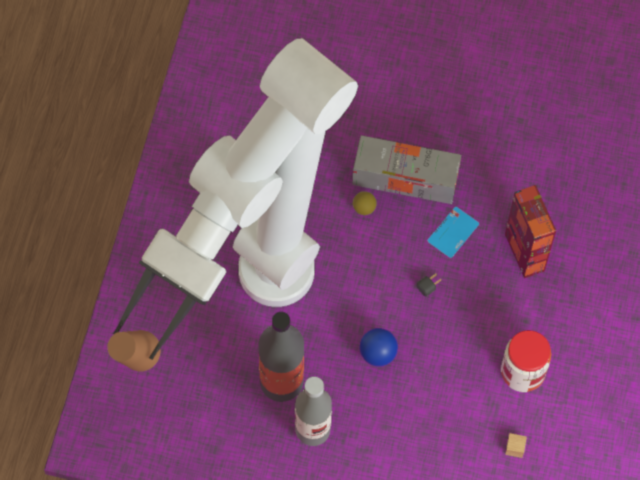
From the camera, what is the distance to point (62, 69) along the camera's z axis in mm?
5003

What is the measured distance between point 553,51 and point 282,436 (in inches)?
35.29

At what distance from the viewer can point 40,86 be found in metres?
4.986

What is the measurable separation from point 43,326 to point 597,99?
134.7cm

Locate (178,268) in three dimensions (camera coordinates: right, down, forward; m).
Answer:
(-0.225, 0.045, 3.577)

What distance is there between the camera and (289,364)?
371.6 centimetres

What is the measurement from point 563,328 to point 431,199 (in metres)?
0.334

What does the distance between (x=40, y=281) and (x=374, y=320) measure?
110.6 cm

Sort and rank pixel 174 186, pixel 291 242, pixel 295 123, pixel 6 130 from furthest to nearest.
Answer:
pixel 6 130
pixel 174 186
pixel 291 242
pixel 295 123

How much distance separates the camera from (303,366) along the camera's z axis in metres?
3.810

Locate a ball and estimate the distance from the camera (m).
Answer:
(378, 347), 3.859 m

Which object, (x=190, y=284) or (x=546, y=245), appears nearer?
(x=190, y=284)

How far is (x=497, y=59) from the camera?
4148 mm

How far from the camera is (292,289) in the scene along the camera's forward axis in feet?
12.893

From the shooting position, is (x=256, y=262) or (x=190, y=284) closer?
(x=190, y=284)

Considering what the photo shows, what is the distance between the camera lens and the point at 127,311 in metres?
3.597

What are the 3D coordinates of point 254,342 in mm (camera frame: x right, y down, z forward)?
(-114, 179, 3928)

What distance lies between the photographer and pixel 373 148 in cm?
399.6
